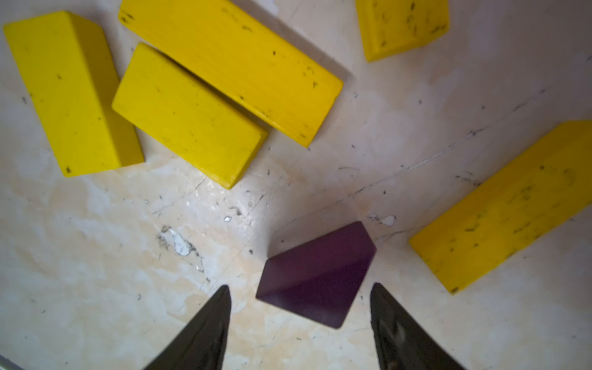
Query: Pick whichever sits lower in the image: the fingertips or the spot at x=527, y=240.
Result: The fingertips.
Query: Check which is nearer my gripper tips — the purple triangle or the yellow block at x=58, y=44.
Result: The purple triangle.
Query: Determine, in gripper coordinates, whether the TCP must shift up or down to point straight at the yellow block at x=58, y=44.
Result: Up.
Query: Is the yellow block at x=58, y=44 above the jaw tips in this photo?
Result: Yes.
